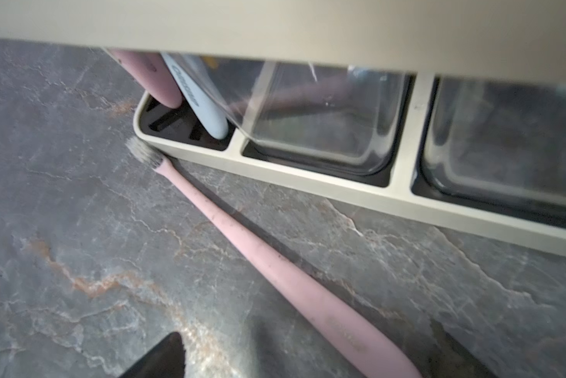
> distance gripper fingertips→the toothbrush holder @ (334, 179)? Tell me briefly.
6.1 centimetres away.
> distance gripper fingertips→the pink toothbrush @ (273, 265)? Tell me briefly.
3.5 centimetres away.
